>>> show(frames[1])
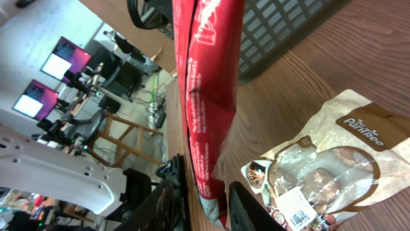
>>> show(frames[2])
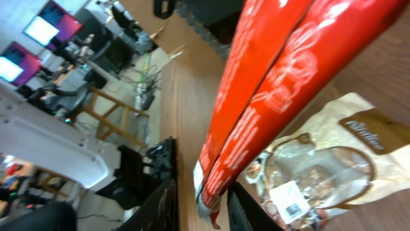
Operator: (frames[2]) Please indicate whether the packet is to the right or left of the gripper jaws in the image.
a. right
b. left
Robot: a
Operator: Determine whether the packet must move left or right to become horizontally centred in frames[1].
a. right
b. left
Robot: b
